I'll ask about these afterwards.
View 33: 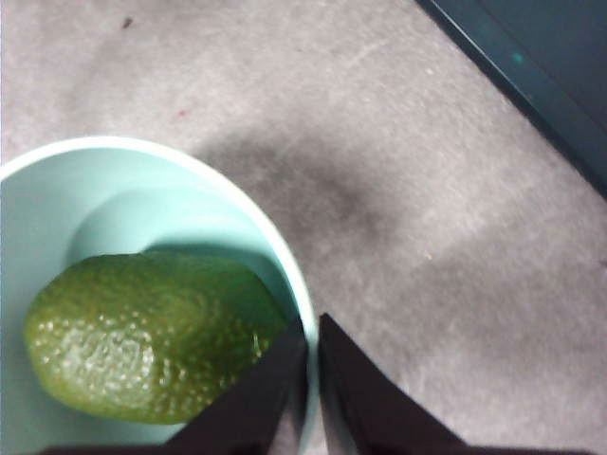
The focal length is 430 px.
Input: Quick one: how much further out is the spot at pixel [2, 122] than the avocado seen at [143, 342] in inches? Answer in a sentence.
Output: I'd say 2.7 inches.
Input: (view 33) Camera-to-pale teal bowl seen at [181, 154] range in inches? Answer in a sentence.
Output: It's about 4.5 inches away.
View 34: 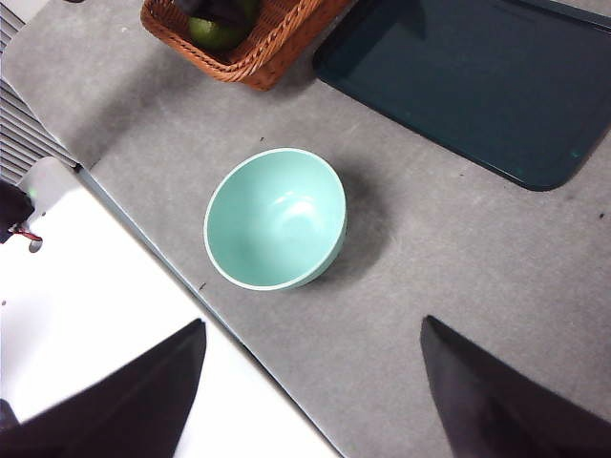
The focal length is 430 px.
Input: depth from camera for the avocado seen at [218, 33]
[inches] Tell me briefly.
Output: 18.2 inches from the camera.
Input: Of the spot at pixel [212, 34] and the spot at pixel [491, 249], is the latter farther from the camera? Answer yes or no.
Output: no
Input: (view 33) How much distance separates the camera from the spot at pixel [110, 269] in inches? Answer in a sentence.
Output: That's 5.2 inches.
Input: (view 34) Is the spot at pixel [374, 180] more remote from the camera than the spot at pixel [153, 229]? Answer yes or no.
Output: no
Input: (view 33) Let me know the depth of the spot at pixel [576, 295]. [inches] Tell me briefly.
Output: Maybe 5.7 inches.
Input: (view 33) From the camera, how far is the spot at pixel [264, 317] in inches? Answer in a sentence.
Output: The depth is 5.3 inches.
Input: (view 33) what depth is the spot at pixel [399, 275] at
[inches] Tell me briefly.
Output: Around 6.2 inches.
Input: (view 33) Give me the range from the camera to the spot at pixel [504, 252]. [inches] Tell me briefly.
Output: 5.9 inches from the camera.
